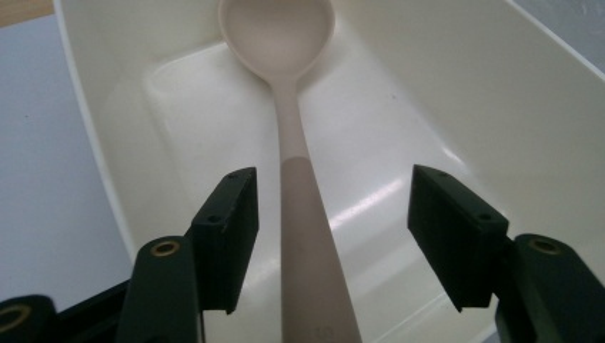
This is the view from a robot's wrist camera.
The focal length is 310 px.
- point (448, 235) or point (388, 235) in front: point (448, 235)
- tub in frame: yes
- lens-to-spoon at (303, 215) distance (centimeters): 9
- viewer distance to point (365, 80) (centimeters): 25
